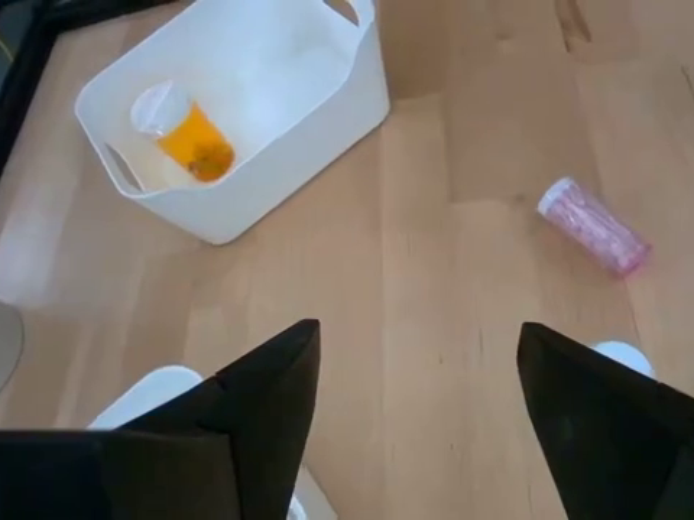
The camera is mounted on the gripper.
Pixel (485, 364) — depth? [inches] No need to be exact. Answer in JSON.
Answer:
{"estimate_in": 10}
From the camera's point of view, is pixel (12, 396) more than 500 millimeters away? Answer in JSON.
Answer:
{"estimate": false}
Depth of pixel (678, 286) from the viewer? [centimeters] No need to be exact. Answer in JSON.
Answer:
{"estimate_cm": 24}
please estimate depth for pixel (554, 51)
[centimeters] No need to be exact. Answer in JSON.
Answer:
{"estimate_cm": 34}
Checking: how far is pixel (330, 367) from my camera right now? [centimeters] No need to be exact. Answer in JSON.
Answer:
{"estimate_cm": 29}
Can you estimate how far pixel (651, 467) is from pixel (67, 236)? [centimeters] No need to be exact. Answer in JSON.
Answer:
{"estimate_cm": 46}
